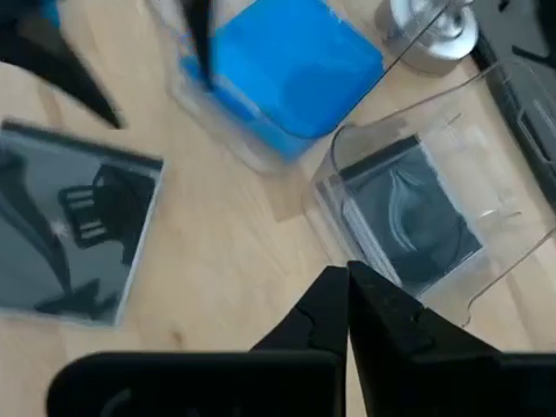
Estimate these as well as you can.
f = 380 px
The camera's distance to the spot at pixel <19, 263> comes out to 0.290 meters.
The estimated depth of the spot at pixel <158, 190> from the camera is 0.332 meters.
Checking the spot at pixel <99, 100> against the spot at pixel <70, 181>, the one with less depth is the spot at pixel <99, 100>.
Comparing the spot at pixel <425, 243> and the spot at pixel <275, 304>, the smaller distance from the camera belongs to the spot at pixel <275, 304>.
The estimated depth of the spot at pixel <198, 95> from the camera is 0.369 meters.
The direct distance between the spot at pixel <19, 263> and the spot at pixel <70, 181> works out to 0.070 meters.
